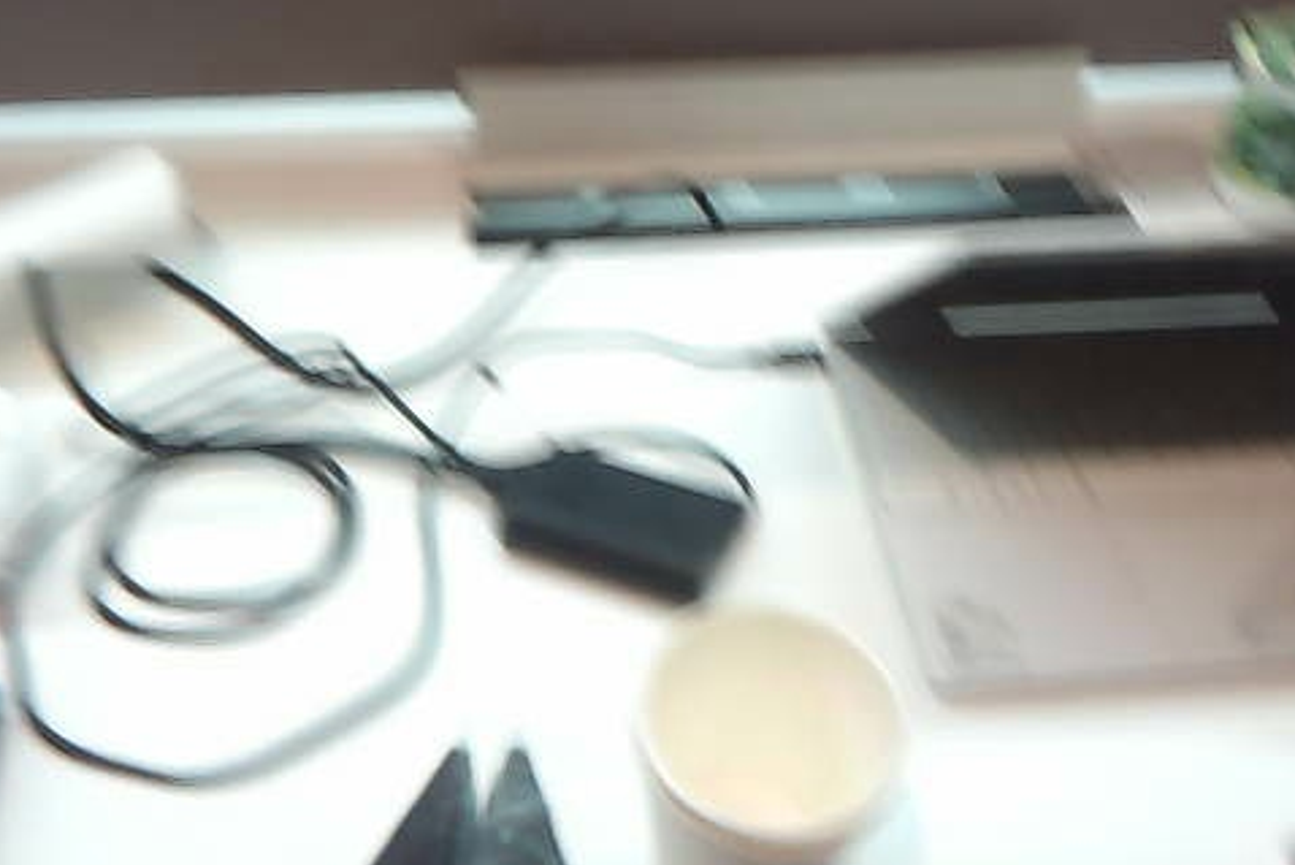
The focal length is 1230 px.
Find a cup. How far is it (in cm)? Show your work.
Position in the image: (770, 763)
Opposite edges: (646, 787), (904, 752)
Apparent size = √((904 - 646)² + (787 - 752)²) = 260 px
True size ≈ 7.0 cm
Depth = focal length × true size / apparent size = 1230 × 7.0 / 260 = 33.1 cm
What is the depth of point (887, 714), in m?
0.34
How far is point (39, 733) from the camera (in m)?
0.43
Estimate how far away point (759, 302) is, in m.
0.63
